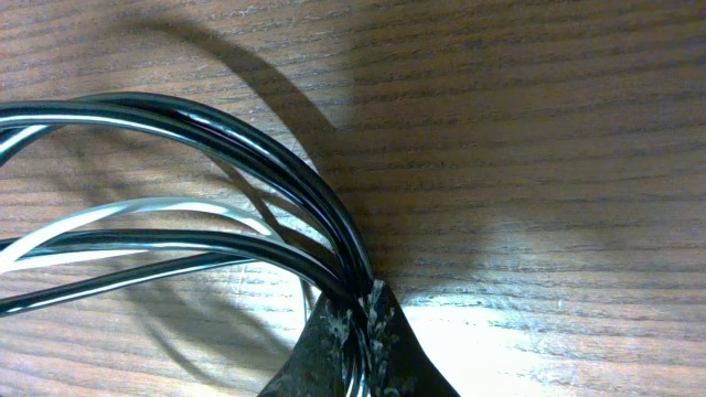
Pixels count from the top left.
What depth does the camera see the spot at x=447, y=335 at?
9.9 cm.
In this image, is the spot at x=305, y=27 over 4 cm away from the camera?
Yes.
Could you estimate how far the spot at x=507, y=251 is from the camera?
8.8 cm.
